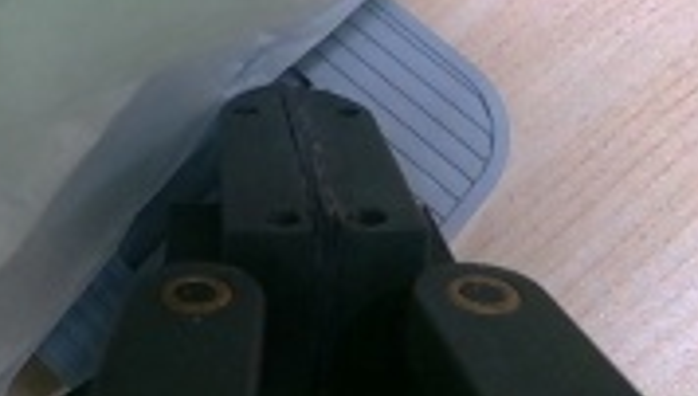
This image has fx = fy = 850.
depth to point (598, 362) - 6.5 centimetres
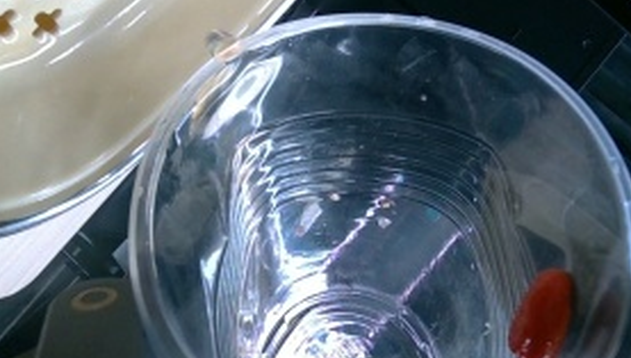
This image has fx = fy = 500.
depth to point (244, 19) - 12.0 centimetres
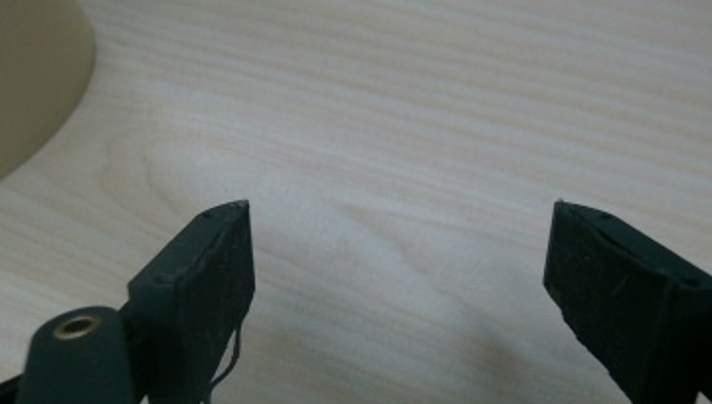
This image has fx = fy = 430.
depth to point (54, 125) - 14.2 centimetres
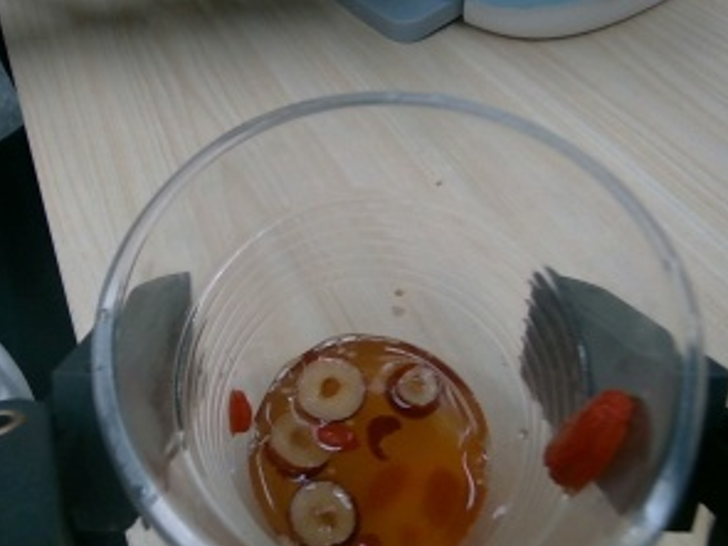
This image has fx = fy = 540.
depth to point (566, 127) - 22.3 centimetres
